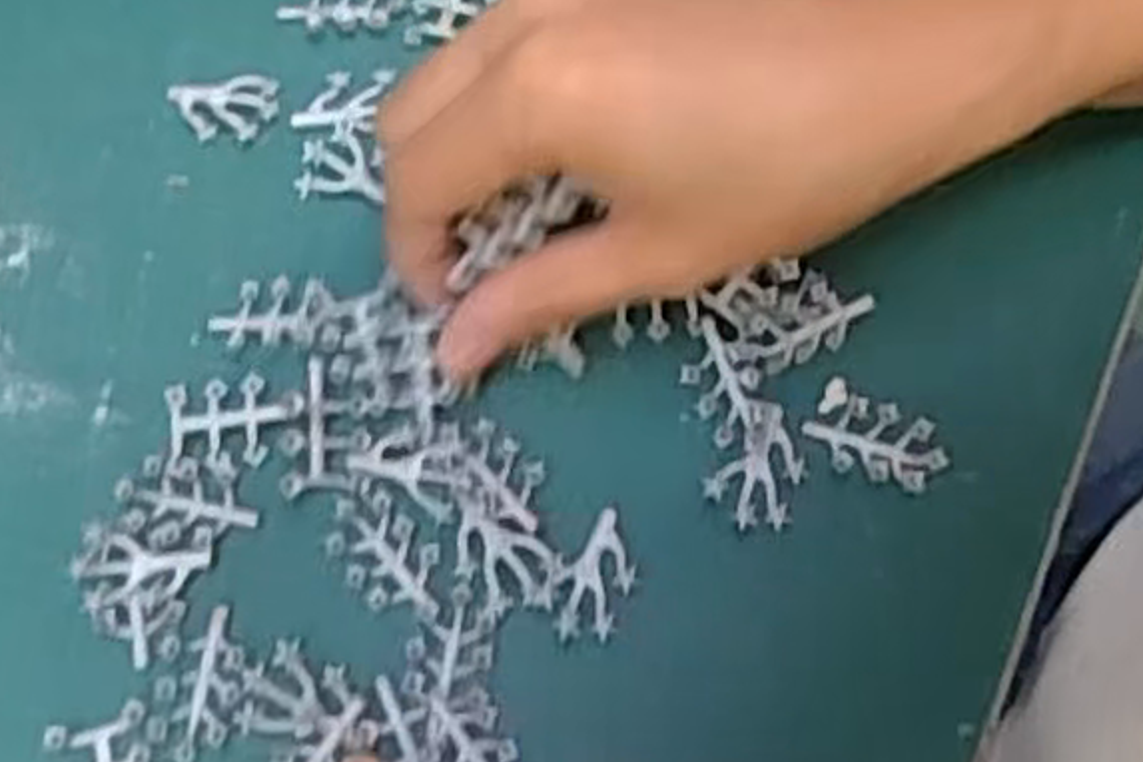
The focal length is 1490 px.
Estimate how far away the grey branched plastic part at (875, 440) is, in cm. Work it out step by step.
Opposite edges: (805, 419), (946, 469)
True span ≈ 3.2 cm
Apparent span = √((946 - 805)² + (469 - 419)²) = 150 px
Depth = focal length · true span / apparent span = 1490 · 3.2 / 150 = 31.8 cm
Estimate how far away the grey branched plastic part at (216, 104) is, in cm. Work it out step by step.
Opposite edges: (168, 101), (280, 87)
True span ≈ 2.6 cm
Apparent span = √((280 - 168)² + (101 - 87)²) = 113 px
Depth = focal length · true span / apparent span = 1490 · 2.6 / 113 = 34.3 cm
